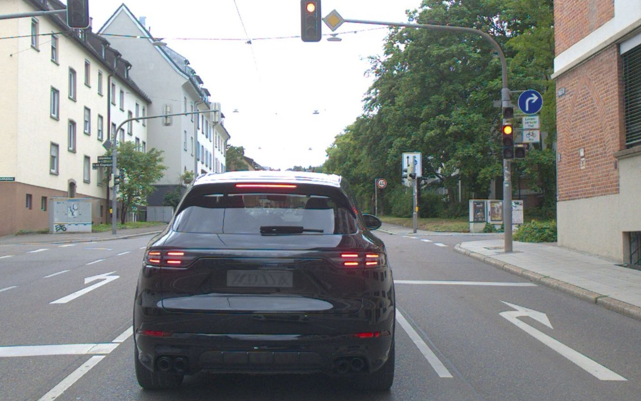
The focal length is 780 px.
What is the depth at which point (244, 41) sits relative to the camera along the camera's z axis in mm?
27830

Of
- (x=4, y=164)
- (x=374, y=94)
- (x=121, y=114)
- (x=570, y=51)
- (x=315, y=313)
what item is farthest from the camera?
(x=374, y=94)

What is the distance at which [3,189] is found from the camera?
36.8 metres

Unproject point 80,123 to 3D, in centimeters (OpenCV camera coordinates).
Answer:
(-1459, -446, 4717)

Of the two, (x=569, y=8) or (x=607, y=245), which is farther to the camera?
(x=569, y=8)

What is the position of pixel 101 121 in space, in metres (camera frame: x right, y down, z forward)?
(-14.75, -5.05, 52.36)

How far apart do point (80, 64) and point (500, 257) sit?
36.1m

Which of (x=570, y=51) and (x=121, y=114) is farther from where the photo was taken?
(x=121, y=114)

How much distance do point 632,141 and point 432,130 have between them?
2644 cm

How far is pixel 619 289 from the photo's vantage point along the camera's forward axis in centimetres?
1185

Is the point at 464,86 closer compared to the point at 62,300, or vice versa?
the point at 62,300

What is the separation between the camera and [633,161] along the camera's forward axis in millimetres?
15511

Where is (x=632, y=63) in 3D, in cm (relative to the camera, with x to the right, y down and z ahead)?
(642, -269, 1596)

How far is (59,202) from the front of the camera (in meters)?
37.8

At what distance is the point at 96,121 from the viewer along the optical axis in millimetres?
50924

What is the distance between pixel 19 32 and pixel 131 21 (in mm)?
32152

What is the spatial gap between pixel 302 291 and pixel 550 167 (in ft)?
141

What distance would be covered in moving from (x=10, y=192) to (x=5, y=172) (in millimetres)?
905

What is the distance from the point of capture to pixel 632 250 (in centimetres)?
1583

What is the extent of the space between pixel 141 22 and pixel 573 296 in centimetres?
6745

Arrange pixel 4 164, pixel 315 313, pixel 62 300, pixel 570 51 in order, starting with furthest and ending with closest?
1. pixel 4 164
2. pixel 570 51
3. pixel 62 300
4. pixel 315 313

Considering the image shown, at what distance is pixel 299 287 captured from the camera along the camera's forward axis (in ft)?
17.3

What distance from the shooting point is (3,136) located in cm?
3694
